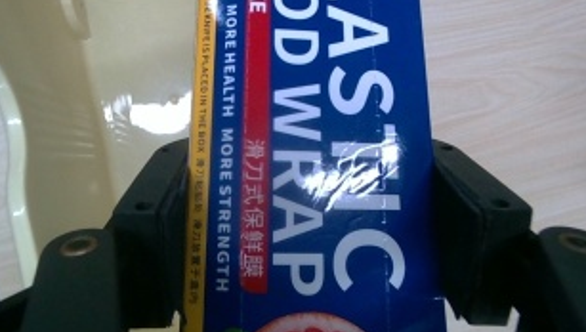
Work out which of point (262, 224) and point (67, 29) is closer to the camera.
point (262, 224)

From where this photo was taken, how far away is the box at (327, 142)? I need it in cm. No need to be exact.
9

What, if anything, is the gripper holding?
A box of plastic food wrap

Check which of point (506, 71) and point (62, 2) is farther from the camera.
point (506, 71)

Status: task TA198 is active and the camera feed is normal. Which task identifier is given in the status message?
Task TA198

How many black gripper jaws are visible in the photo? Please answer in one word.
Two

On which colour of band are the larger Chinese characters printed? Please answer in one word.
Red

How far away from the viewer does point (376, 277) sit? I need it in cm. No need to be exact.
9

